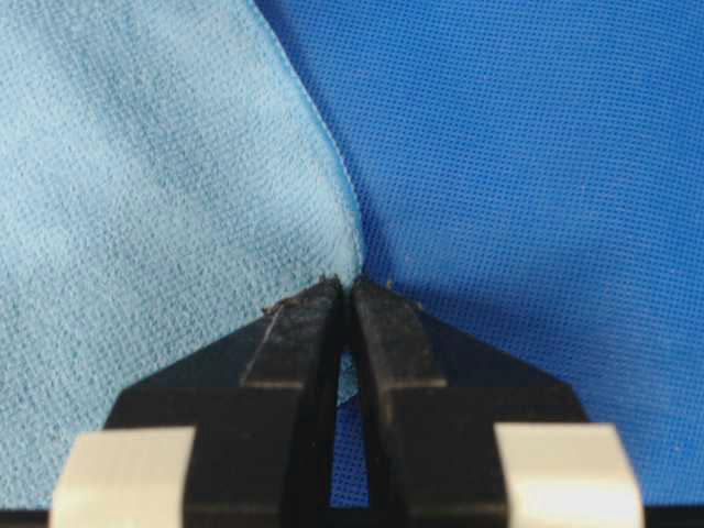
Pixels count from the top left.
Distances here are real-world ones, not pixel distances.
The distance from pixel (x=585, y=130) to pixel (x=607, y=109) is 7 millimeters.
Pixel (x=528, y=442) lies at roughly 77 millimeters from the camera.
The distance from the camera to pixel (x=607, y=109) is 168 millimeters.
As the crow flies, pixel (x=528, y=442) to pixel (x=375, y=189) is 99 millimeters.
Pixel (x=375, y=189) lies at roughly 167 millimeters from the camera.
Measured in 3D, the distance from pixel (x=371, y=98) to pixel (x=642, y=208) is 68 millimeters.
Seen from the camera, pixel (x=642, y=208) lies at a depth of 165 millimeters.
